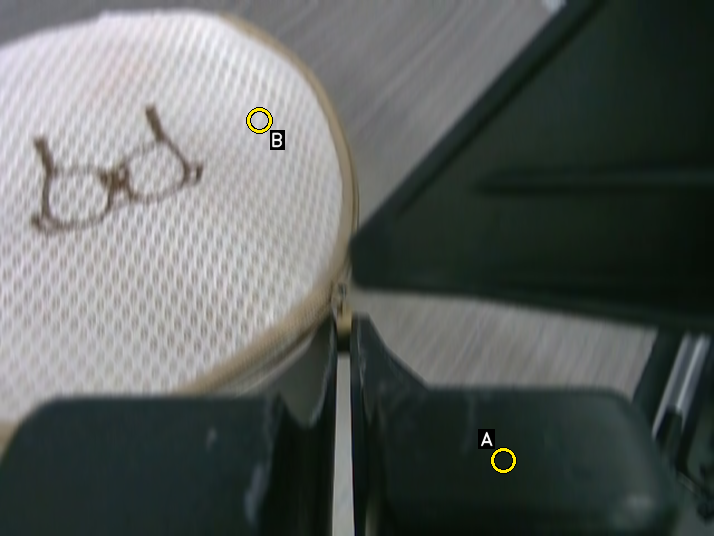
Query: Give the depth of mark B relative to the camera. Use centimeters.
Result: 15.3 cm.
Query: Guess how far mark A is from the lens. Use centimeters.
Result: 3.1 cm.
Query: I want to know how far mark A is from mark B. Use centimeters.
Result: 14.6 cm.
